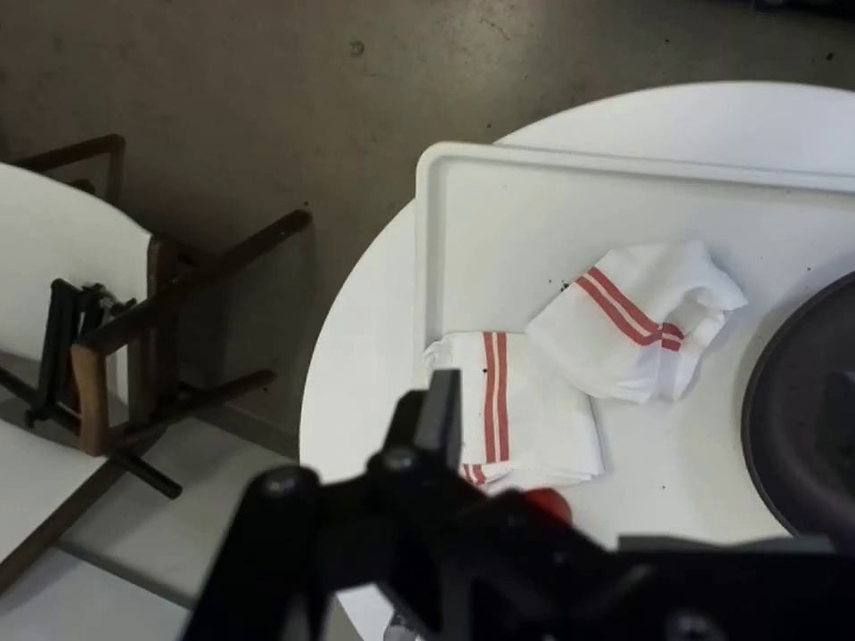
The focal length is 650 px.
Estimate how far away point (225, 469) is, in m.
1.751
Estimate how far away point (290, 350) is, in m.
1.785
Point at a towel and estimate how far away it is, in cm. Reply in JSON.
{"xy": [631, 323], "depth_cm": 58.7}
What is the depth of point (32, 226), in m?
1.216
